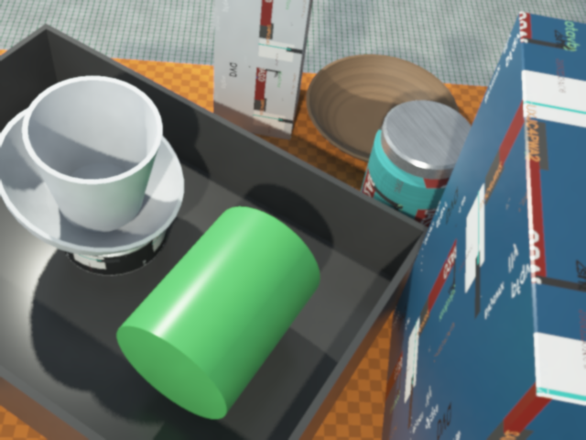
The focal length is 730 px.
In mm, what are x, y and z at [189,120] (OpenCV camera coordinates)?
(-86, -83, 607)

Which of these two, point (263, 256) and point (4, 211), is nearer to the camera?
point (263, 256)

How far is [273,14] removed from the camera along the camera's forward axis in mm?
574

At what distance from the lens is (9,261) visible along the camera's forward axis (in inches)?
22.54

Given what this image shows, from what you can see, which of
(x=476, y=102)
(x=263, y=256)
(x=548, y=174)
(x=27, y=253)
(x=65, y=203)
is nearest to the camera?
(x=548, y=174)

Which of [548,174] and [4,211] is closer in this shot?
[548,174]

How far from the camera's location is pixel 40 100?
0.488m

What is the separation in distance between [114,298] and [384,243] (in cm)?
21.4

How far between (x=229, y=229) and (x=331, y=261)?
0.478 feet

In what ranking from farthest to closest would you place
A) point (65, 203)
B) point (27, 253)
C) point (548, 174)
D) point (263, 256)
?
1. point (27, 253)
2. point (65, 203)
3. point (263, 256)
4. point (548, 174)

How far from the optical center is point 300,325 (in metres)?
0.564

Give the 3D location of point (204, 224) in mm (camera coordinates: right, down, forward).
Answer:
(-74, 3, 613)

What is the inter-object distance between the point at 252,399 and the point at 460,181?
225 mm

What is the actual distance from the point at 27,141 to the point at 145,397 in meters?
0.195

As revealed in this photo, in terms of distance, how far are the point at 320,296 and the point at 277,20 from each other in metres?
0.222

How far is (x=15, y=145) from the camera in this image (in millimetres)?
527

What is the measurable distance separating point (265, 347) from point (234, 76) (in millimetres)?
269

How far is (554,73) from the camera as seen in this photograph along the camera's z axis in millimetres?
322

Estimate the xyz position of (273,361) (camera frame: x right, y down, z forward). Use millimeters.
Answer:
(-15, 106, 543)

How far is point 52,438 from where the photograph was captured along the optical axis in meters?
0.483

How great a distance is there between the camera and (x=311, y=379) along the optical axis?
0.538m

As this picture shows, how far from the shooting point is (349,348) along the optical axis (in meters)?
0.475

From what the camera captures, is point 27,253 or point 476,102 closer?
point 27,253
